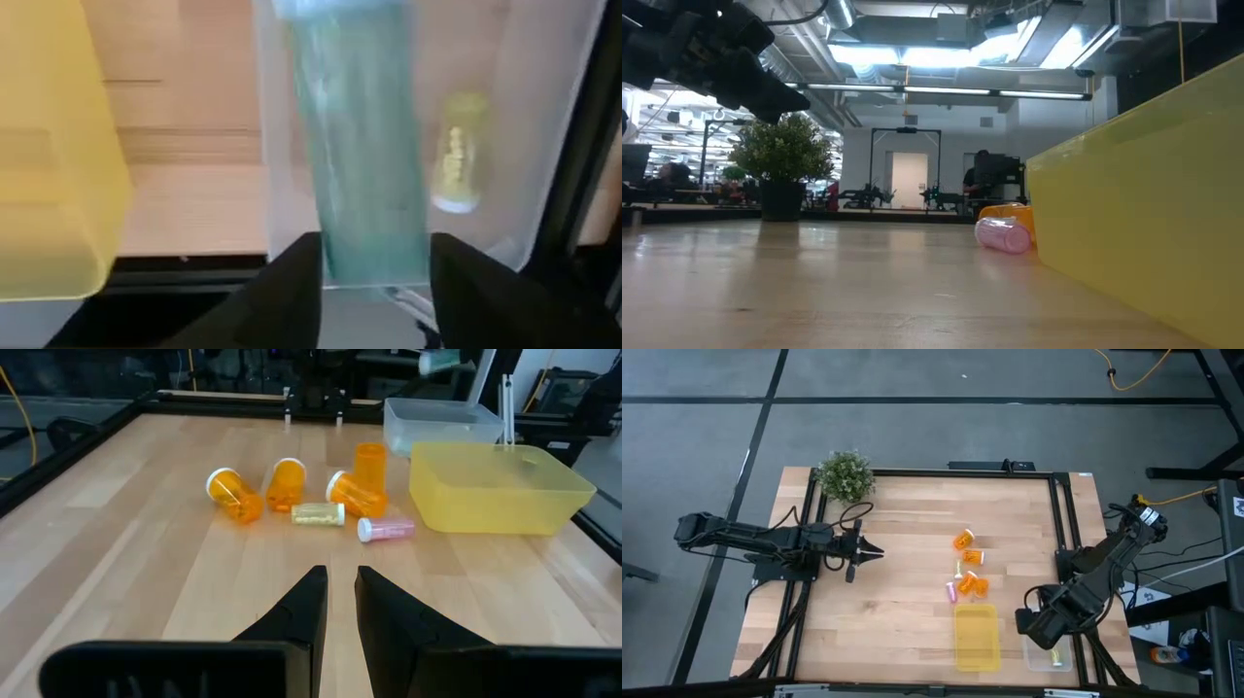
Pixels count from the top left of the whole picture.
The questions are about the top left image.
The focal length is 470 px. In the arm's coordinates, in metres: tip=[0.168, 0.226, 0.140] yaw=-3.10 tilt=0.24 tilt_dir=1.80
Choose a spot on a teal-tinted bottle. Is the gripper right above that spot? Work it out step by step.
Teal-tinted bottle: at (360, 128)
Where the gripper would land: (346, 41)
Gap right in the picture ≈ -0.007 m (measured in the arm's xy plane; from this camera angle, the point appears right of the landing spot)
Gap up in the picture ≈ 0.034 m (measured in the arm's xy plane; from this camera angle, the point appears below the landing spot)
Picture right, in the arm's axes = (cos(yaw), sin(yaw)) = (cos(-3.10), sin(-3.10)) = (-0.999, -0.042)
Picture up, in the arm's axes = (-sin(yaw), cos(yaw)) = (0.042, -0.999)
Move = gap right × picture right + gap up × picture up = -0.007 × (-0.999, -0.042) + 0.034 × (0.042, -0.999) = (0.008, -0.034) m
New position = tip + move = (0.168, 0.226) + (0.008, -0.034) = (0.176, 0.192) m
Length of the move = √(0.008² + (-0.034)²) = 0.035 m
Lined up (within 0.02 m)? 0.035 ≥ 0.02, so no
